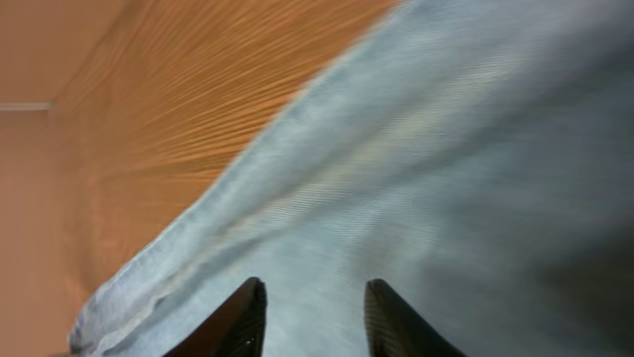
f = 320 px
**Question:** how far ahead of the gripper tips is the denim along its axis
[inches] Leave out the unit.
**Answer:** 1.5

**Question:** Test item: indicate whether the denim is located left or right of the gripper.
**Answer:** right

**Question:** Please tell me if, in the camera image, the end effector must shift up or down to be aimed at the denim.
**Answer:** up

